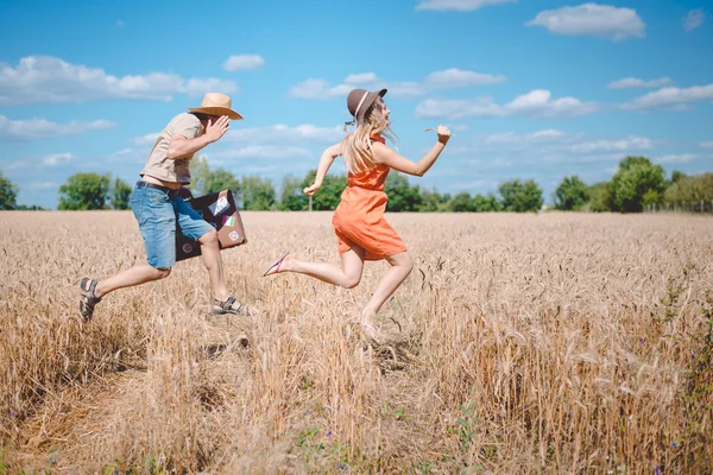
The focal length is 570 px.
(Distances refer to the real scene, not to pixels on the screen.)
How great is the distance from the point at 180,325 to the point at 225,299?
1575mm

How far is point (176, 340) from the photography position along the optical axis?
3.87m

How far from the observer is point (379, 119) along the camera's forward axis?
4.84m

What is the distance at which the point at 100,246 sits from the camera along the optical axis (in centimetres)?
992

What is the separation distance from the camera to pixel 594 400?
11.2ft

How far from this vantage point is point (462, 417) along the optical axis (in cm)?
394

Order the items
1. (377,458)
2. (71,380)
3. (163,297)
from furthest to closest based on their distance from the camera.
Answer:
(163,297) > (71,380) > (377,458)

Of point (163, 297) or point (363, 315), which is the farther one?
point (163, 297)

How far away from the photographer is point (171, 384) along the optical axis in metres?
3.59

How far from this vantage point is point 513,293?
4.25m

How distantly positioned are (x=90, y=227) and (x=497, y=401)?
19.1 m

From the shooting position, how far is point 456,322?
14.2ft

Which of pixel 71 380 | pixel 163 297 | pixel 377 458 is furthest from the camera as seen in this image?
pixel 163 297

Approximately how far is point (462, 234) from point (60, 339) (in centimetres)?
1265

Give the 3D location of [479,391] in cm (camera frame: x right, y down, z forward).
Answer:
(84, 105, 388)

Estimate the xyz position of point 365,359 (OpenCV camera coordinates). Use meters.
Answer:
(0.06, 0.81, 3.77)

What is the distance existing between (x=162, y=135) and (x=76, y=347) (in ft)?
6.47

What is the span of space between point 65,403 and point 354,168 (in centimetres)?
290

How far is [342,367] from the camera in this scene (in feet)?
12.2

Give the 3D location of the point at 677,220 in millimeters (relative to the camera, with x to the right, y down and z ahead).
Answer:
(17358, -930, 30719)

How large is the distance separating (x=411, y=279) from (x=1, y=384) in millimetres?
6302

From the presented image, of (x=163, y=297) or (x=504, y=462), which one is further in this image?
(x=163, y=297)

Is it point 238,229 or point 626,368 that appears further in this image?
point 238,229
